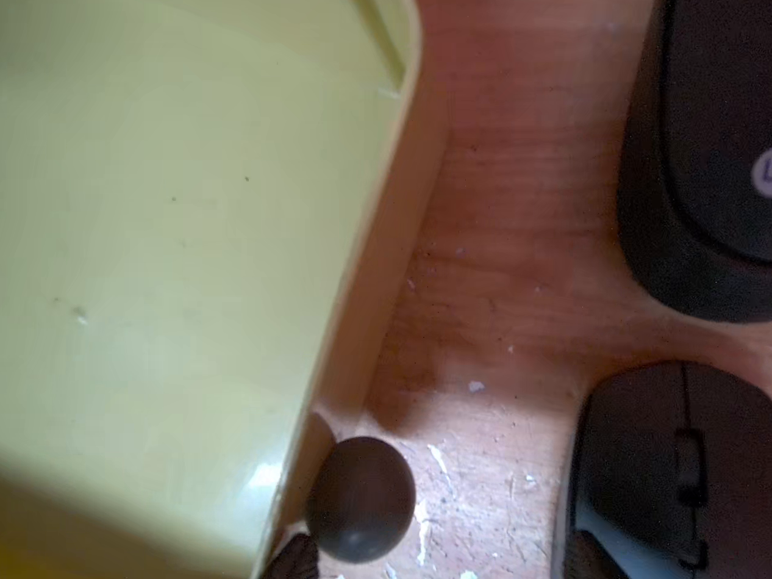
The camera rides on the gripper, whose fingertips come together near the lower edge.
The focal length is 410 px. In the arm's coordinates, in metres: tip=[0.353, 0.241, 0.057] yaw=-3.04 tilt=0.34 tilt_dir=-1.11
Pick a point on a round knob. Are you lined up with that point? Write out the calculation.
Round knob: at (361, 501)
Going straight down, the gripper lands at: (463, 473)
Offset right in the image ≈ -0.019 m
Offset up in the image ≈ 0.013 m (as if seen from straight overhead; perspective puts the point's pixel below the landing spot)
Image right, in the arm's axes = (cos(yaw), sin(yaw)) = (cos(-3.04), sin(-3.04)) = (-0.995, -0.101)
Image up, in the arm's axes = (-sin(yaw), cos(yaw)) = (0.101, -0.995)
Move = offset right * image right + offset up * image up = -0.019 * (-0.995, -0.101) + 0.013 * (0.101, -0.995) = (0.020, -0.011) m
Goal = tip + move = (0.353, 0.241) + (0.020, -0.011) = (0.373, 0.230) m
Distance to move = sqrt(0.020^2 + (-0.011)^2) = 0.023 m
Lined up (within 0.02 m)? 0.023 >= 0.02, so no
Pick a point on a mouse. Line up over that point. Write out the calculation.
Mouse: at (688, 472)
Going straight down, the gripper lands at: (463, 473)
Offset right in the image ≈ 0.060 m
Offset up in the image ≈ 0.014 m
Image right, in the arm's axes = (cos(yaw), sin(yaw)) = (cos(-3.04), sin(-3.04)) = (-0.995, -0.101)
Image up, in the arm's axes = (-sin(yaw), cos(yaw)) = (0.101, -0.995)
Move = offset right * image right + offset up * image up = 0.060 * (-0.995, -0.101) + 0.014 * (0.101, -0.995) = (-0.058, -0.020) m
Goal = tip + move = (0.353, 0.241) + (-0.058, -0.020) = (0.295, 0.221) m
Distance to move = sqrt((-0.058)^2 + (-0.020)^2) = 0.061 m
Lined up to begin with (within 0.02 m)? 0.061 >= 0.02, so no
